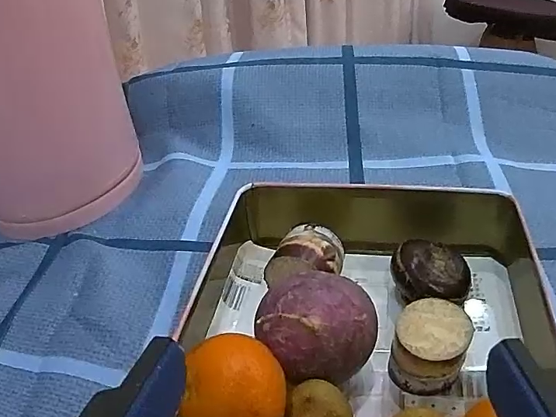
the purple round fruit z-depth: 17.6 centimeters
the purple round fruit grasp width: 4.9 centimeters
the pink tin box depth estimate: 19.3 centimeters
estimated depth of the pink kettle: 25.0 centimeters
